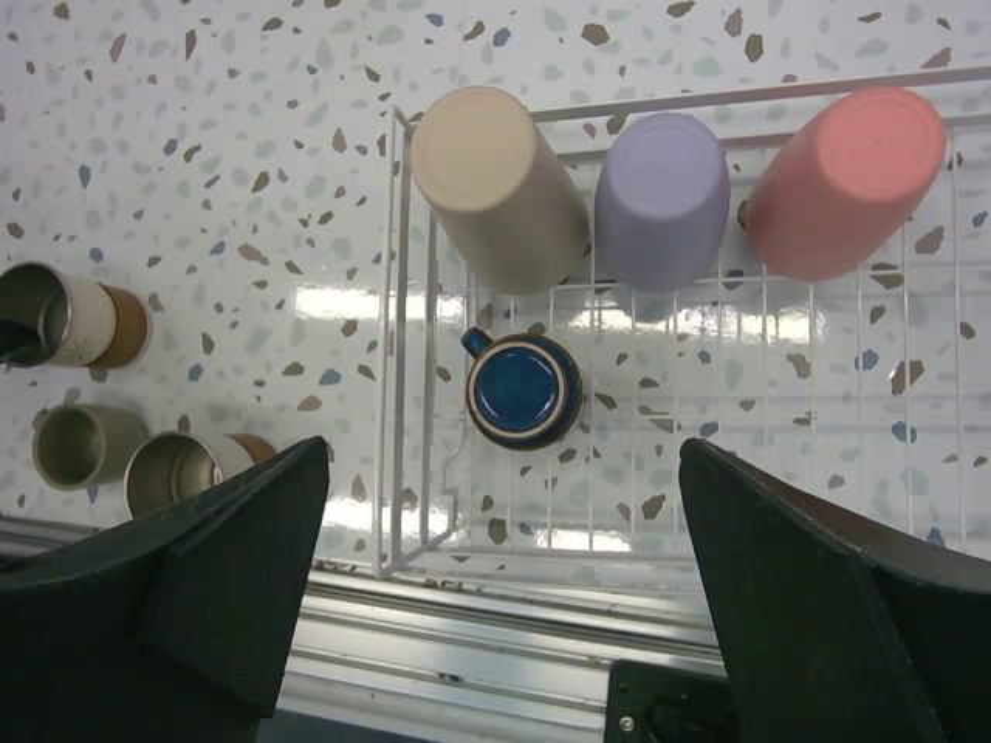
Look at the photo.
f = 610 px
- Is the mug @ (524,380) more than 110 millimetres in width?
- No.
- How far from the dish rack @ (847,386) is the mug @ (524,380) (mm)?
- 231 millimetres.
